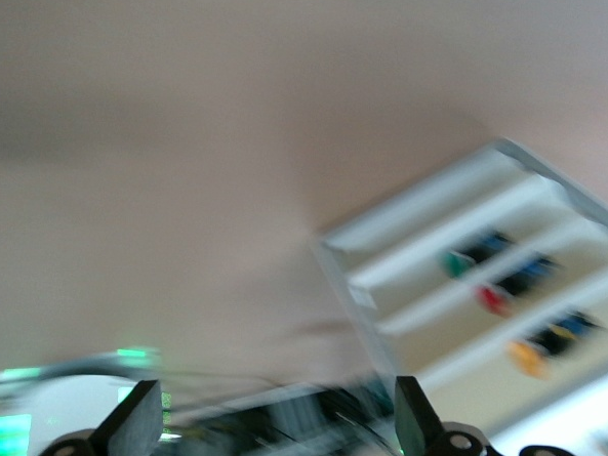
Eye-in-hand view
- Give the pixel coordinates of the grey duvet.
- I can't answer that: there isn't a grey duvet in the photo.
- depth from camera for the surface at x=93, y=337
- 51.3 cm.
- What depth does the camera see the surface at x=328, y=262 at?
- 49.2 cm.
